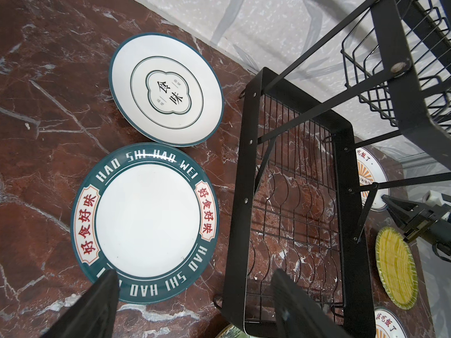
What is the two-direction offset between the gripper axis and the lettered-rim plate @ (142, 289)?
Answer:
The offset is 6.9 cm to the left and 14.5 cm down.
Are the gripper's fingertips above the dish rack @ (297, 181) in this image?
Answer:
No.
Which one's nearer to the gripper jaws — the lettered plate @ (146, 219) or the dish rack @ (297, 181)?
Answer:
closer: the lettered plate
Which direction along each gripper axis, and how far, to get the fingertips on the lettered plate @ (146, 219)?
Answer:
The TCP reaches the lettered plate @ (146, 219) after a tool-frame translation of 7.3 cm to the left, 9.3 cm down and 15.4 cm forward.
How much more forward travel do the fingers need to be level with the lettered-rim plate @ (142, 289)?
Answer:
That'd be 9.1 cm.
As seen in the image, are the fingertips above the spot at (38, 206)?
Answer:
No.
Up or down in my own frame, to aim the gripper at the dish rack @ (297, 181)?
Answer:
In the gripper frame, pointing straight at the dish rack @ (297, 181) requires the gripper to move down.
